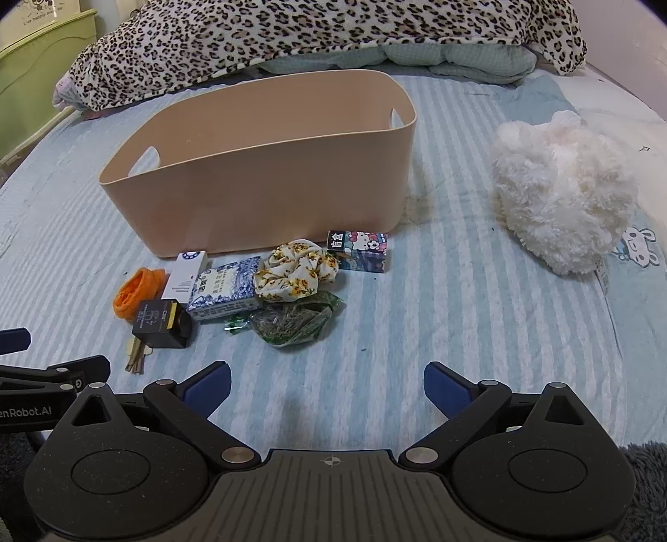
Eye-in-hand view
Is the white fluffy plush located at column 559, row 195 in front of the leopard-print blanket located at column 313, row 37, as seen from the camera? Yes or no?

Yes.

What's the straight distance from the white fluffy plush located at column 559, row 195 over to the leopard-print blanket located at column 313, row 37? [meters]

About 0.610 m, straight-line.

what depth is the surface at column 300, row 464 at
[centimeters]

5.5 cm.

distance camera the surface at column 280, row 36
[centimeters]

About 51.1 cm.

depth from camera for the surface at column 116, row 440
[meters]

I'd say 0.053 m.

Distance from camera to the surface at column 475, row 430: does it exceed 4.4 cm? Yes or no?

Yes.

